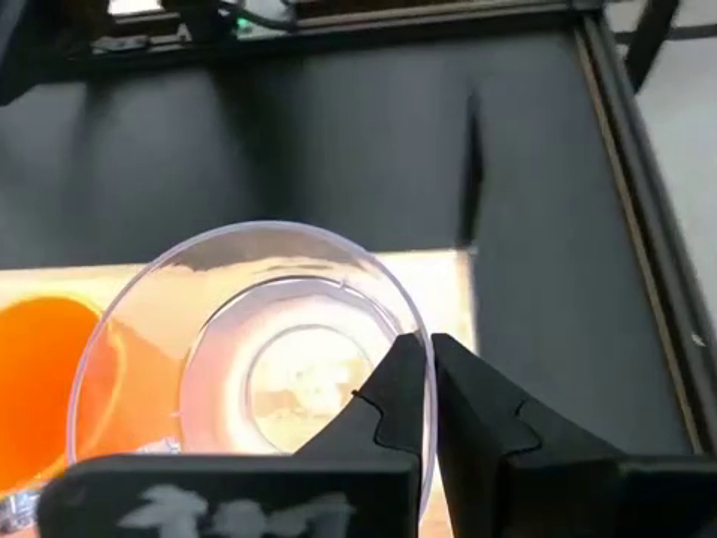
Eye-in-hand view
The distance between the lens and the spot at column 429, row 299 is 0.309 m.
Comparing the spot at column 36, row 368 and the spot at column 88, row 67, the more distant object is the spot at column 88, row 67.
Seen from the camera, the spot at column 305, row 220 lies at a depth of 0.397 m.
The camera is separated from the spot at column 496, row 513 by 0.062 m.
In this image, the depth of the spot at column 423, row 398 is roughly 0.075 m.
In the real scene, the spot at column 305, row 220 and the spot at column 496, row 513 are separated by 0.348 m, point to point.
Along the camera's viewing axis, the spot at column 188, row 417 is 0.148 m out.
